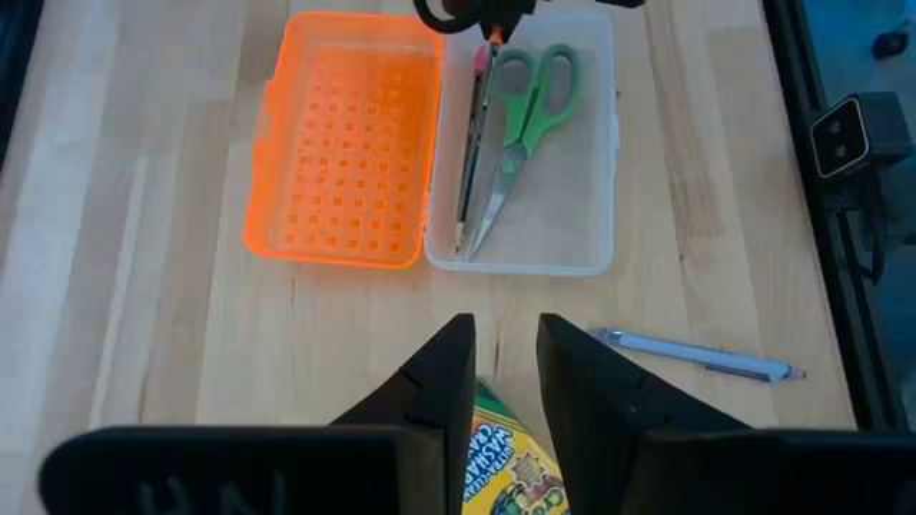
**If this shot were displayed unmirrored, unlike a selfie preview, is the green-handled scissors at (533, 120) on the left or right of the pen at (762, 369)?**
left

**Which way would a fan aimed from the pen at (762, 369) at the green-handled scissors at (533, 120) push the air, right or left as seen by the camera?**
left

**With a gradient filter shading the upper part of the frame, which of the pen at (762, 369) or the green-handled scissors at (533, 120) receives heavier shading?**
the green-handled scissors

